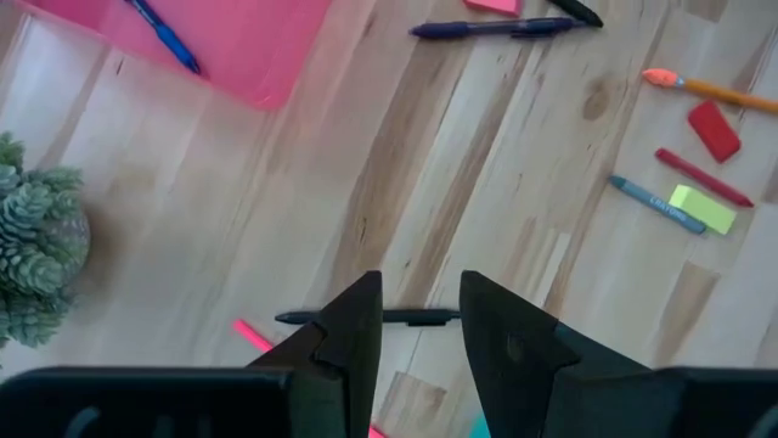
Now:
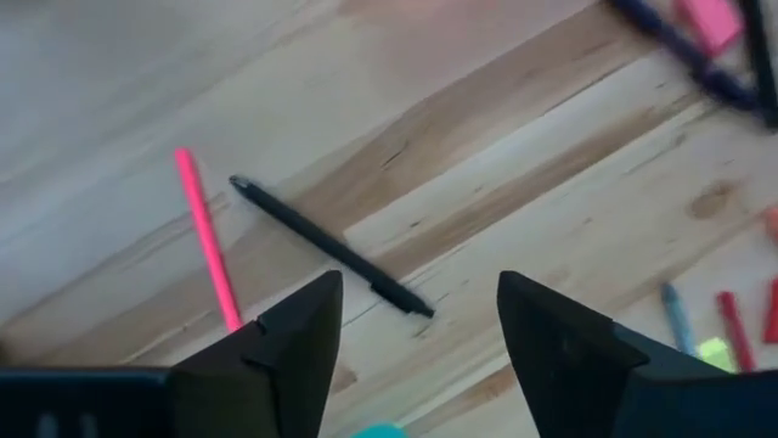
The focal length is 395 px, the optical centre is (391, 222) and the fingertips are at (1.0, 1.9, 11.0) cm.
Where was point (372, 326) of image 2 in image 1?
[429, 350]
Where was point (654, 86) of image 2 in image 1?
[496, 62]
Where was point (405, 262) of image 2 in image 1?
[419, 293]
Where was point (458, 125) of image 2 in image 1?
[389, 183]
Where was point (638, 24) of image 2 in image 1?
[456, 36]
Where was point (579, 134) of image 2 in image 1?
[469, 128]
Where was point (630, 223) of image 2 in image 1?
[551, 156]
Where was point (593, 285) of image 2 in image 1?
[558, 214]
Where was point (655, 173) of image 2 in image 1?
[541, 112]
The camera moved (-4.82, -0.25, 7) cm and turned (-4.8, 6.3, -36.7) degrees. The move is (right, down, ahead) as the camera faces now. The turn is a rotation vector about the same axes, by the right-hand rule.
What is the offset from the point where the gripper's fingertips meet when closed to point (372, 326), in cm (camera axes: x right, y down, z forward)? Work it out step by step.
Same point in image 1: (429, 350)
Lens distortion: small
With the camera's turn undone = (429, 350) rotated by (4.8, -6.3, 36.7) degrees = (316, 301)
Disparity in x = 316 - 372 = -56 px
Pixels from centre = 316 - 391 = -75 px
Depth = (focal length * move right - pixels from centre * move ahead) / disparity = (395 * (-4.82) - (-75) * 7) / (-56) = (-1903.9 - (-525)) / (-56) = -1378.9 / (-56) = 24.6 cm
Right of the camera = (x - centre x) * depth / focal length = (372 - 391) * 24.6 / 395 = -1.2 cm
Down from the camera = (y - centre y) * depth / focal length = (326 - 222) * 24.6 / 395 = 6.5 cm
Offset = (right, down, depth) - fingertips = (-1.2, 6.5, 24.6) - (1.0, 1.9, 11.0) = (-2.2, 4.6, 13.6) cm
Is that point where the fingertips would close? no
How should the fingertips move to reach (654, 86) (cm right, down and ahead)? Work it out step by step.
Same point in image 1: (496, 62)
Lens distortion: small
With the camera's turn undone = (496, 62) rotated by (4.8, -6.3, 36.7) degrees = (539, 113)
Disparity in x = 539 - 654 = -115 px
Pixels from centre = 539 - 391 = 148 px
Depth = (focal length * move right - pixels from centre * move ahead) / disparity = (395 * (-4.82) - 148 * 7) / (-115) = (-1903.9 - 1036) / (-115) = -2939.9 / (-115) = 25.6 cm
Right of the camera: about 17.3 cm
Down from the camera: about -8.9 cm
Offset = (right, down, depth) - fingertips = (17.3, -8.9, 25.6) - (1.0, 1.9, 11.0) = (16.3, -10.8, 14.6) cm
Is that point where the fingertips would close? no
